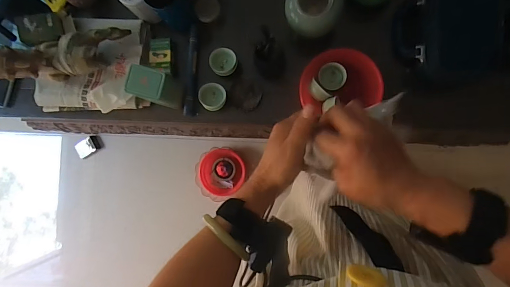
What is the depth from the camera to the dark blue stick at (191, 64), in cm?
79.5
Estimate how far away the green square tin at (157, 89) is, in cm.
72.6
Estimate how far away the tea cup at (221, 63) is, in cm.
75.5
